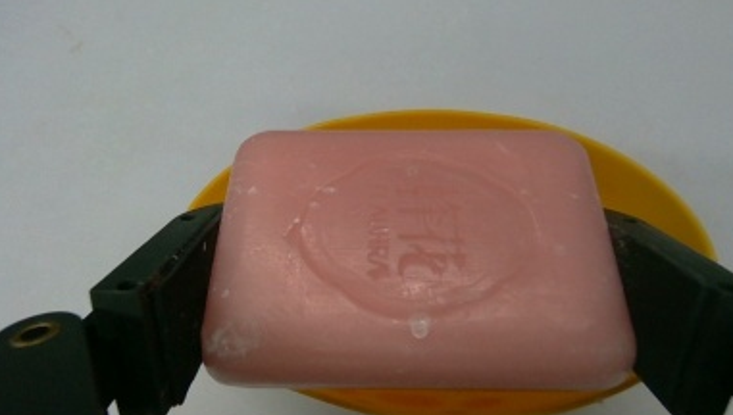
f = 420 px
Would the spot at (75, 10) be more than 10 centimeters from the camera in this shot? Yep
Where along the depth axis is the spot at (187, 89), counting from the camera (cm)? 21.0 centimeters
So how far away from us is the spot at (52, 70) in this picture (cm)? 23.6 centimeters
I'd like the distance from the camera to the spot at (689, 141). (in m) 0.155 meters
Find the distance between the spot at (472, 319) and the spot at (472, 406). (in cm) 3.7 centimeters
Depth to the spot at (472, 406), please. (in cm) 9.3 centimeters
